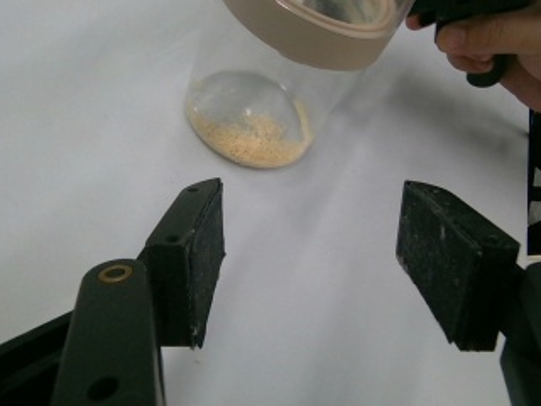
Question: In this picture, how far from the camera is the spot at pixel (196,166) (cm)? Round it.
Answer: The distance between the lens and the spot at pixel (196,166) is 20 cm.

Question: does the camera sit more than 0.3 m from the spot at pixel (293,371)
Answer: Nope

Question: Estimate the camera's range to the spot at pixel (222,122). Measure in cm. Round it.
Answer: The distance from the camera to the spot at pixel (222,122) is 19 cm.

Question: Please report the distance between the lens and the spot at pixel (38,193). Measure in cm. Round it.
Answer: The spot at pixel (38,193) sits 16 cm from the camera.

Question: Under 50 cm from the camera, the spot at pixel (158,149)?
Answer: Yep

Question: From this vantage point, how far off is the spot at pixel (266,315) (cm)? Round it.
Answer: Measured from the camera, the spot at pixel (266,315) is 17 cm away.

